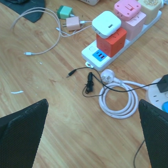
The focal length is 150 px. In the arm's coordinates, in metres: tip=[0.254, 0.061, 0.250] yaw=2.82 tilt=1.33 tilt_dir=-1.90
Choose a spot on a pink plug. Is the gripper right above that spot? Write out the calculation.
Pink plug: pixel (127, 10)
Where the gripper would land: (93, 135)
Gap right in the image ≈ 0.086 m
Gap up in the image ≈ 0.301 m
Image right, in the arm's axes = (cos(yaw), sin(yaw)) = (cos(2.82), sin(2.82)) = (-0.949, 0.316)
Image up, in the arm's axes = (-sin(yaw), cos(yaw)) = (-0.316, -0.949)
Move = gap right × image right + gap up × image up = 0.086 × (-0.949, 0.316) + 0.301 × (-0.316, -0.949) = (-0.177, -0.258) m
New position = tip + move = (0.254, 0.061) + (-0.177, -0.258) = (0.077, -0.197) m
Length of the move = √((-0.177)² + (-0.258)²) = 0.313 m
Lined up (within 0.02 m)? 0.313 ≥ 0.02, so no
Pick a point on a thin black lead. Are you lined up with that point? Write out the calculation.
Thin black lead: pixel (89, 85)
Where the gripper would land: (93, 135)
Gap right in the image ≈ -0.013 m
Gap up in the image ≈ 0.126 m
Image right, in the arm's axes = (cos(yaw), sin(yaw)) = (cos(2.82), sin(2.82)) = (-0.949, 0.316)
Image up, in the arm's axes = (-sin(yaw), cos(yaw)) = (-0.316, -0.949)
Move = gap right × image right + gap up × image up = -0.013 × (-0.949, 0.316) + 0.126 × (-0.316, -0.949) = (-0.027, -0.124) m
New position = tip + move = (0.254, 0.061) + (-0.027, -0.124) = (0.227, -0.063) m
Length of the move = √((-0.027)² + (-0.124)²) = 0.127 m
Lined up (within 0.02 m)? 0.127 ≥ 0.02, so no
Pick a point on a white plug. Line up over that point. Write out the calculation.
White plug: pixel (106, 23)
Where the gripper would land: (93, 135)
Gap right in the image ≈ 0.029 m
Gap up in the image ≈ 0.248 m
Image right, in the arm's axes = (cos(yaw), sin(yaw)) = (cos(2.82), sin(2.82)) = (-0.949, 0.316)
Image up, in the arm's axes = (-sin(yaw), cos(yaw)) = (-0.316, -0.949)
Move = gap right × image right + gap up × image up = 0.029 × (-0.949, 0.316) + 0.248 × (-0.316, -0.949) = (-0.106, -0.226) m
New position = tip + move = (0.254, 0.061) + (-0.106, -0.226) = (0.148, -0.165) m
Length of the move = √((-0.106)² + (-0.226)²) = 0.250 m
Lined up already (within 0.02 m)? 0.250 ≥ 0.02, so no
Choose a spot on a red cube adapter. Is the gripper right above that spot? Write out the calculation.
Red cube adapter: pixel (111, 42)
Where the gripper would land: (93, 135)
Gap right in the image ≈ 0.042 m
Gap up in the image ≈ 0.208 m
Image right, in the arm's axes = (cos(yaw), sin(yaw)) = (cos(2.82), sin(2.82)) = (-0.949, 0.316)
Image up, in the arm's axes = (-sin(yaw), cos(yaw)) = (-0.316, -0.949)
Move = gap right × image right + gap up × image up = 0.042 × (-0.949, 0.316) + 0.208 × (-0.316, -0.949) = (-0.106, -0.184) m
New position = tip + move = (0.254, 0.061) + (-0.106, -0.184) = (0.148, -0.123) m
Length of the move = √((-0.106)² + (-0.184)²) = 0.212 m
Lined up (within 0.02 m)? 0.212 ≥ 0.02, so no
